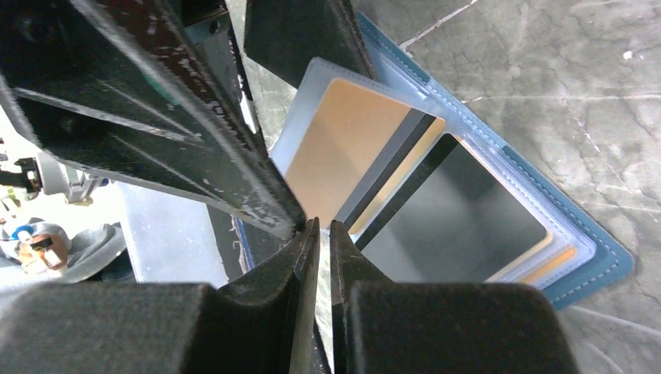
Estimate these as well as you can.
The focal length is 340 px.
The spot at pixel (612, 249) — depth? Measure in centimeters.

11.5

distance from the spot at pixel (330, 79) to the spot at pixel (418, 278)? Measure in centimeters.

9.9

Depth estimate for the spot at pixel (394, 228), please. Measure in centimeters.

16.6

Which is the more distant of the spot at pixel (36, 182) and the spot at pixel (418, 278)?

spot at pixel (36, 182)

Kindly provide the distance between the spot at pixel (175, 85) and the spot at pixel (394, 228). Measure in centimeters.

11.9

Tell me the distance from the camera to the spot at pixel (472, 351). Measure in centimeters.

2.9

